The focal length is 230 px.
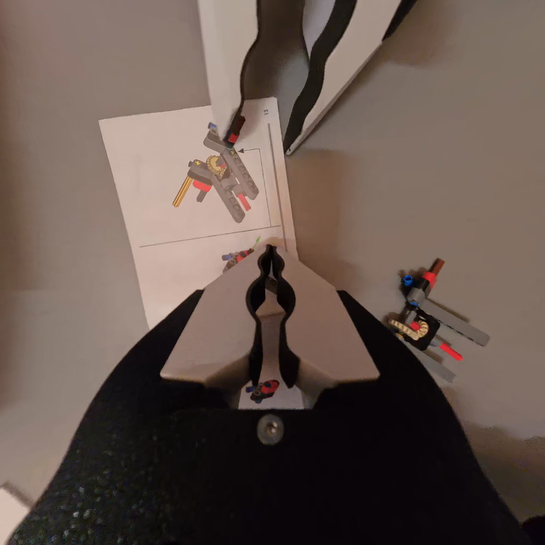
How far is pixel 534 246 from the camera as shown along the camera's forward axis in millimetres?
177

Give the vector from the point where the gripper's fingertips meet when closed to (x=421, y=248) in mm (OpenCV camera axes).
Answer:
(109, -3, 14)

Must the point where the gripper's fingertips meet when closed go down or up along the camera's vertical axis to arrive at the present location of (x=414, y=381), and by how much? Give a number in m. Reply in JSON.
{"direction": "down", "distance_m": 0.045}

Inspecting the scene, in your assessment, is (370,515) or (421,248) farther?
(421,248)

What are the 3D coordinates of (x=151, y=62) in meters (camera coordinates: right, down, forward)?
(-0.070, -0.121, 0.132)

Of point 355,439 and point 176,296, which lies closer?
point 355,439

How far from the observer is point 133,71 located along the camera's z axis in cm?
13.2

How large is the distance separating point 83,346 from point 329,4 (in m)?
0.230

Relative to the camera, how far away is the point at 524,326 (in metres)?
0.185

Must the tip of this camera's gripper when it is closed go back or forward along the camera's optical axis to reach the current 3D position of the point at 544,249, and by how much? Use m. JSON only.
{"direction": "forward", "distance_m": 0.026}

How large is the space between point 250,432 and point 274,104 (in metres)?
0.168

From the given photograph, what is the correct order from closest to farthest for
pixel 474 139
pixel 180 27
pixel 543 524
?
1. pixel 180 27
2. pixel 474 139
3. pixel 543 524

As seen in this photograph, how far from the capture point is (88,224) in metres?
0.139

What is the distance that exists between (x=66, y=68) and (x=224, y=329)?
0.173 metres

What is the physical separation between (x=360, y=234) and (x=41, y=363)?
22.4cm

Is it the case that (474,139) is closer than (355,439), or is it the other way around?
(355,439)

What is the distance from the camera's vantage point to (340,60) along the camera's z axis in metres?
0.101

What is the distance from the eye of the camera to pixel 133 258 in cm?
14.4

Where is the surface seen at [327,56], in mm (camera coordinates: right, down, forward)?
(24, -94, 99)

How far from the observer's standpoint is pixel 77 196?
136mm

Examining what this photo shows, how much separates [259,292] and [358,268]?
3.45 inches

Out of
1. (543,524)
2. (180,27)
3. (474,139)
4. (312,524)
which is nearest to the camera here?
(312,524)

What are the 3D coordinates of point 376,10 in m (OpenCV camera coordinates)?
(0.041, -0.103, 0.090)

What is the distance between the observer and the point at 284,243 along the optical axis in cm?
15.4

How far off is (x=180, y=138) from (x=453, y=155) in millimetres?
184

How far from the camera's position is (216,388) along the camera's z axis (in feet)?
0.215

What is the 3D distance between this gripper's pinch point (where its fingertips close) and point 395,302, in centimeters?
10.0
